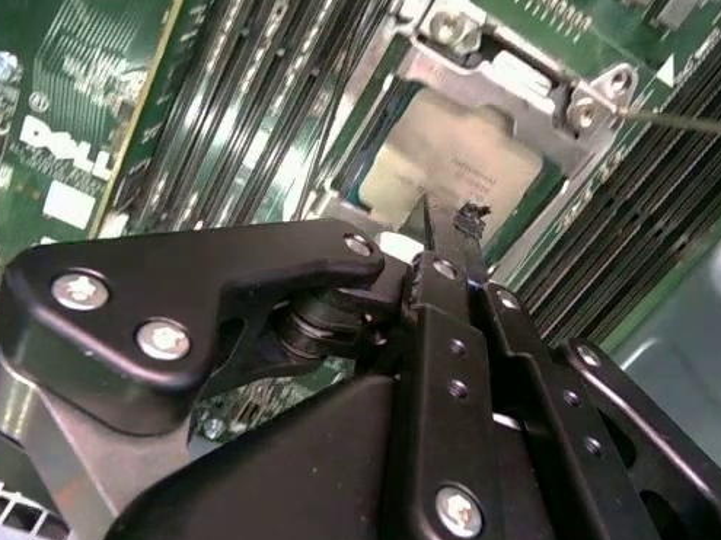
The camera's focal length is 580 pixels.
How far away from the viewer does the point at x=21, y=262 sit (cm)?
7.1 cm.
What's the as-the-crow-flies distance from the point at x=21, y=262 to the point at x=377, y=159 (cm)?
10.7 cm.
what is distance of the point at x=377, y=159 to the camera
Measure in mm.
163 mm.
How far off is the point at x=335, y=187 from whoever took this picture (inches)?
6.7 in.
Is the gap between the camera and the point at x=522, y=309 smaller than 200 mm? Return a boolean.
True
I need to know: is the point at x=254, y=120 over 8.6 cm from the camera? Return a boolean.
True
